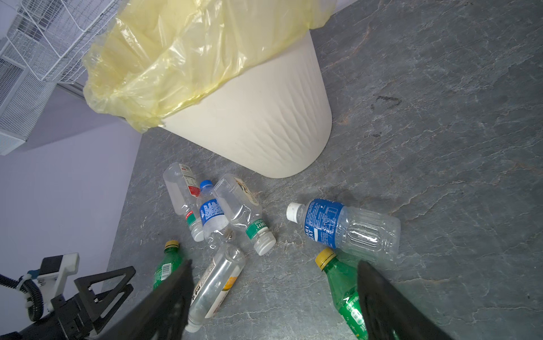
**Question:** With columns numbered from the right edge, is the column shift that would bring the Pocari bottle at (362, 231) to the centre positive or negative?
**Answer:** positive

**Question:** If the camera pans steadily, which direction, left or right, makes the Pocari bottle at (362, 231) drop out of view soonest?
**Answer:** left

